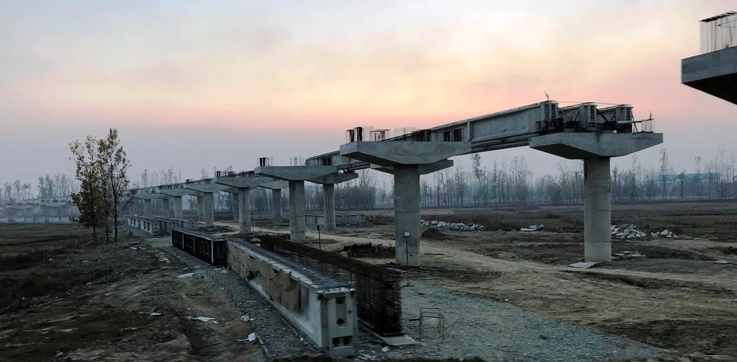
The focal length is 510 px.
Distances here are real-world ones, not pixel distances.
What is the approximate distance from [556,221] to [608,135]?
41709mm

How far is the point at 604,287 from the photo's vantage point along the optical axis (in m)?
19.1

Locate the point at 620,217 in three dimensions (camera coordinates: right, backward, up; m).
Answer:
(32.21, -64.88, -4.67)

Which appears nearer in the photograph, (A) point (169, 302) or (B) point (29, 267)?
(A) point (169, 302)

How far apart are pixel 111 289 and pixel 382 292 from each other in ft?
48.4

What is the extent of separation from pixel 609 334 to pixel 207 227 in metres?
67.0

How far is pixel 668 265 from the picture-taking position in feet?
77.7

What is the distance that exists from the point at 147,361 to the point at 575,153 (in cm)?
2068

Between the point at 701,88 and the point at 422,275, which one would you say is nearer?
the point at 701,88

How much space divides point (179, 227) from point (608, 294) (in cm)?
5246

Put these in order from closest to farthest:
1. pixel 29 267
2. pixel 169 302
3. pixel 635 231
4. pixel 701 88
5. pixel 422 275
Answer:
1. pixel 701 88
2. pixel 169 302
3. pixel 422 275
4. pixel 29 267
5. pixel 635 231

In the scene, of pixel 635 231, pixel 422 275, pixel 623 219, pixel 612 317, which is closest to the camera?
pixel 612 317

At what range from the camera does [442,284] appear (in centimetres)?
2064

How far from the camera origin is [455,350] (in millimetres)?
11266

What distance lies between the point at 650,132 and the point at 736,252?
33.1 ft

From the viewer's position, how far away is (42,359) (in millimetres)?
10906

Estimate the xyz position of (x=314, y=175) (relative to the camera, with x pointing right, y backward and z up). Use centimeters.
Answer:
(-499, -4719, 49)

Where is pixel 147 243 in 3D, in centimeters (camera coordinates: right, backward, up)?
(-2079, -4781, -593)

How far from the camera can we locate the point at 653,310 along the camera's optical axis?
590 inches

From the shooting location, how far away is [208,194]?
76.8 meters

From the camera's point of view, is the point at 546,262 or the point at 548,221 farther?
the point at 548,221

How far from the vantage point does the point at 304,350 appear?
445 inches

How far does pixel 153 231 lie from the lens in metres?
62.1
